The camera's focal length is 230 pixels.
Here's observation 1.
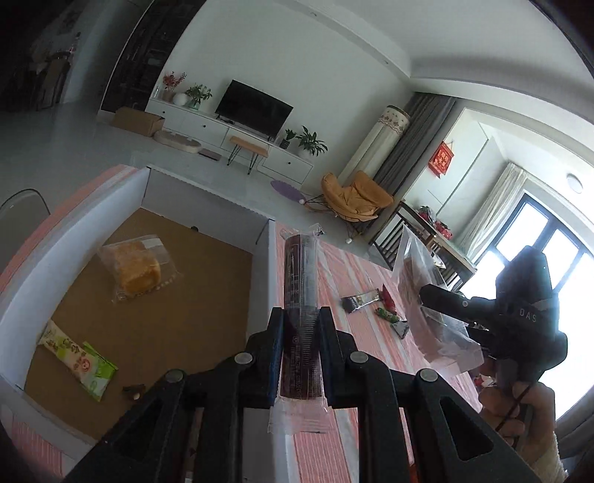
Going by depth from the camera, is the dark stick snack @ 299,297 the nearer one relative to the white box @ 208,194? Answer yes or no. yes
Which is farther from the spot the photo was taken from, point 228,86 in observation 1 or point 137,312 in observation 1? point 228,86 in observation 1
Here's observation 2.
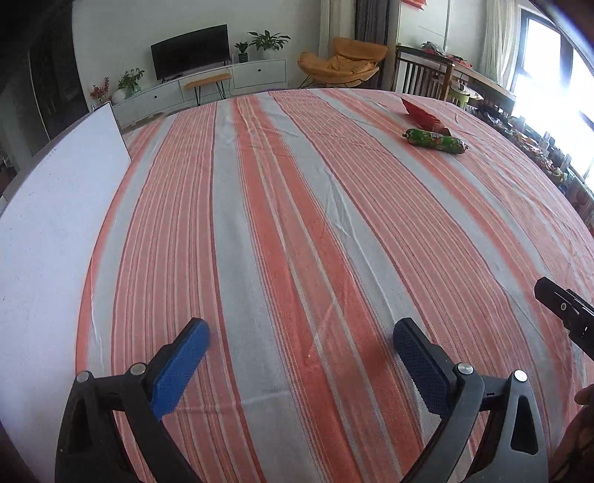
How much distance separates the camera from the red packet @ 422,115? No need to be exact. about 0.3 m
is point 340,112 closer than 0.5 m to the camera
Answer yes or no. yes
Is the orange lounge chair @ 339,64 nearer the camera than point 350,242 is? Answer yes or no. no
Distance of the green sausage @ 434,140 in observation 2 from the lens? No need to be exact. about 0.2 m
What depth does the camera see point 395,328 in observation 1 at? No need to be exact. about 0.6 m
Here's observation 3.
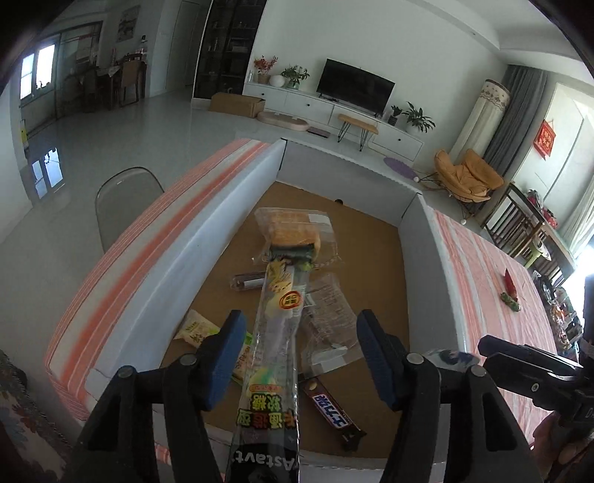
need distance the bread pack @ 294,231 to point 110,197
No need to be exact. about 0.6 m
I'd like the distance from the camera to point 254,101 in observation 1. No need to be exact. about 2.3 m
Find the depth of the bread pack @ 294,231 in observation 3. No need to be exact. about 0.3 m
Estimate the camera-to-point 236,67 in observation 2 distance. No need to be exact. about 1.8 m
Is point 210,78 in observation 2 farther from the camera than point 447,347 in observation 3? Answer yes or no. yes
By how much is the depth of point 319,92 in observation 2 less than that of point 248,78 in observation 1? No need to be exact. 1.8 m
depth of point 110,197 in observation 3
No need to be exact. about 0.5 m
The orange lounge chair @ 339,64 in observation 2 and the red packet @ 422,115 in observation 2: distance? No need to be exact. about 1.9 m
